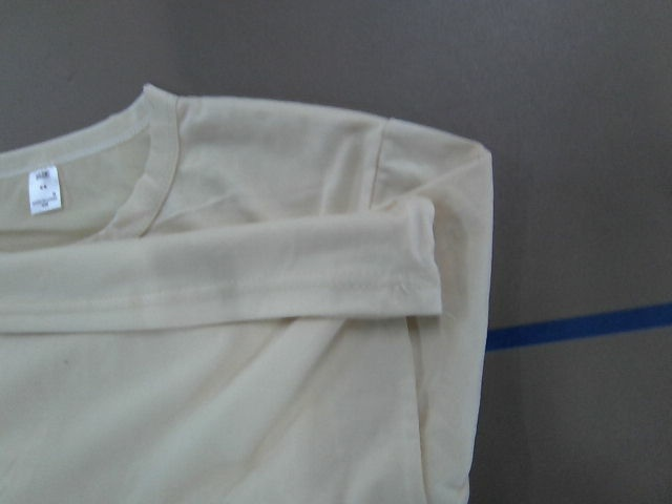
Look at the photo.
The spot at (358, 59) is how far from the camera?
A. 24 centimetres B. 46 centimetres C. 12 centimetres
A. 24 centimetres
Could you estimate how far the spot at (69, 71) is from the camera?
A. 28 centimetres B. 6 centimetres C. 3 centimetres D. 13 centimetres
A. 28 centimetres
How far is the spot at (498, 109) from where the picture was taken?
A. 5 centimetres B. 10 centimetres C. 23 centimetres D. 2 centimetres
C. 23 centimetres
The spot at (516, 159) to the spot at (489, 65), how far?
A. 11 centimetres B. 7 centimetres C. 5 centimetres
C. 5 centimetres
